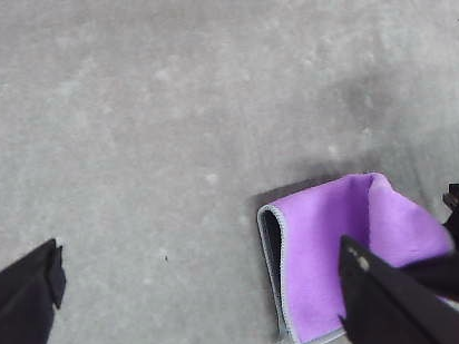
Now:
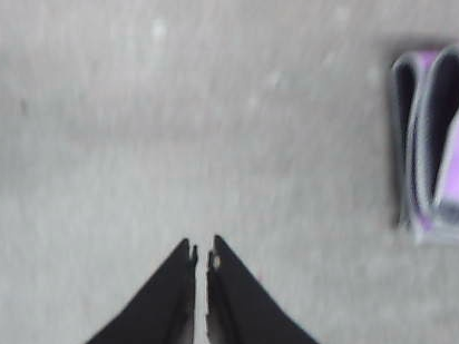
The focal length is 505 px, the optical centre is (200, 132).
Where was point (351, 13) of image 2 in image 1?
[219, 172]
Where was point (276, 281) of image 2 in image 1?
out of view
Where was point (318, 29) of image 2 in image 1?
[193, 195]
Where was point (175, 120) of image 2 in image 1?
[84, 319]
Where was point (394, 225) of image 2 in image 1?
[275, 340]
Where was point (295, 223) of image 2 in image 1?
out of view
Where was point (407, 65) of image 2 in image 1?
[268, 210]
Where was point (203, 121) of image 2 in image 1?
[108, 311]
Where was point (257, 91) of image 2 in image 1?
[150, 268]
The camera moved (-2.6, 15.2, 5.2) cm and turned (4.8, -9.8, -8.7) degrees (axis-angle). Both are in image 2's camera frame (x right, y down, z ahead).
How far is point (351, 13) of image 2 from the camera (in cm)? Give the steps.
Same point in image 1: (219, 172)
Lens distortion: small
Corrected for the turn = (219, 172) rotated by (-4.8, 9.8, 8.7) degrees = (297, 225)
Shift in y = 225 − 13 = 212 px
Pixels from centre = 225 − 132 = 93 px
Depth = (focal length × move down − pixels from centre × move ahead) / shift = (505 × 15.2 − 93 × 5.2) / 212 = (7676 − 483.6) / 212 = 7192.4 / 212 = 33.9 cm
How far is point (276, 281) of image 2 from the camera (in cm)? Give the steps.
Same point in image 1: out of view, so can't triangulate
Depth by eye ≈ 29.3 cm
